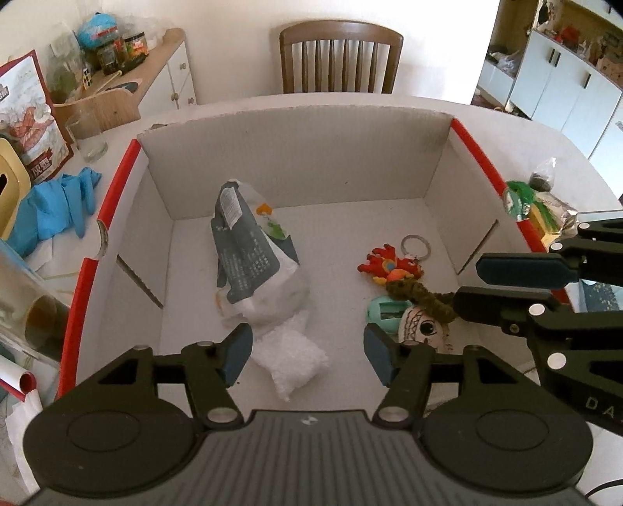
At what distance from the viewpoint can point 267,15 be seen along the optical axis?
0.727 m

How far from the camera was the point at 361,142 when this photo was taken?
232mm

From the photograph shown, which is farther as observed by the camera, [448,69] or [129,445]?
[448,69]

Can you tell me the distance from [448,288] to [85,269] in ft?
0.888

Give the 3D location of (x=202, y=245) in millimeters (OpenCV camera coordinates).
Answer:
(-97, -13, 258)

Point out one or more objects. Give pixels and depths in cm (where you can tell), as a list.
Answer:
- brown cord [423, 298]
- white packet [290, 360]: 19.1 cm
- cardboard box [296, 167]: 24.8 cm

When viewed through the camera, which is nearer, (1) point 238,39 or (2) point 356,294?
(2) point 356,294

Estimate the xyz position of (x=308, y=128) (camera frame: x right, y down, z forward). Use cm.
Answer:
(0.1, -10.4, 21.7)

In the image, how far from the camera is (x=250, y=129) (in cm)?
21.1

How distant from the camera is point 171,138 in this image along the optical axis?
201 mm

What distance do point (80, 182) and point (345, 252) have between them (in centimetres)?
33.6

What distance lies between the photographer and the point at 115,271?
0.152 m

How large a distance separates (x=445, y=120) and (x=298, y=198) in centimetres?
15.6

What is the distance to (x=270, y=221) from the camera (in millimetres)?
235

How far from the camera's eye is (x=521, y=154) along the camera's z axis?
377 millimetres

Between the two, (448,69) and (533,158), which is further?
(448,69)

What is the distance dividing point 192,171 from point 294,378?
0.186 meters

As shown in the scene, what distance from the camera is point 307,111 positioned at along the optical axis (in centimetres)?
20.5
